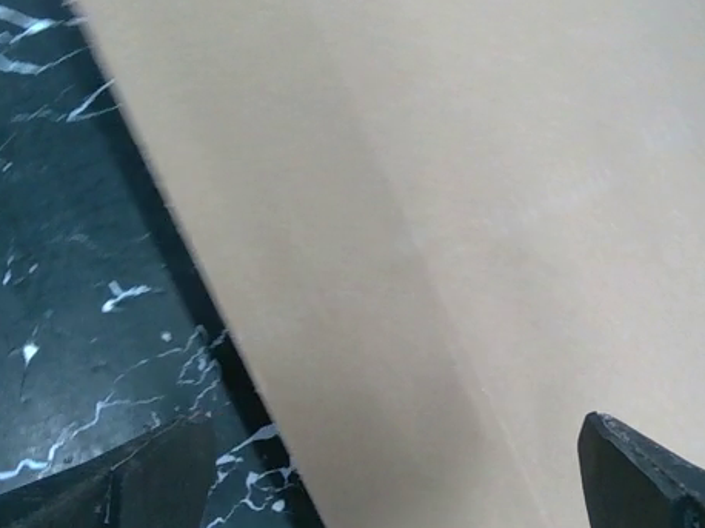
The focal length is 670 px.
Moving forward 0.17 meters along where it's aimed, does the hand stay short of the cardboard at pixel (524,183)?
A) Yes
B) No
B
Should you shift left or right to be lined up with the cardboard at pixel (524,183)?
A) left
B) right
B
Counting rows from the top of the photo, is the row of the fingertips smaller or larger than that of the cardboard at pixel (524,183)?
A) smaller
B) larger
B
